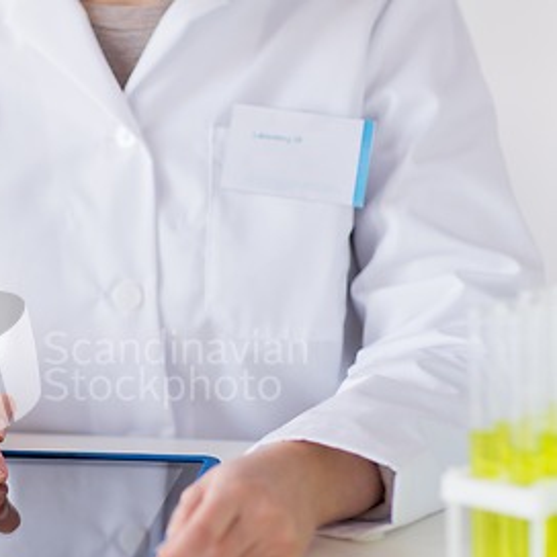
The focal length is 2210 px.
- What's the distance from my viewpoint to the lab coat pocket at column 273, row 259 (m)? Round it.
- 1.8 metres or so.
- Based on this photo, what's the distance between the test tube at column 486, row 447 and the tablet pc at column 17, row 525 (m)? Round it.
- approx 0.3 metres
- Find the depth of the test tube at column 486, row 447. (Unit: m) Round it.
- 1.2 metres or so.
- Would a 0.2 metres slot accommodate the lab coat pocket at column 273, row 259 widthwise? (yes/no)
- yes
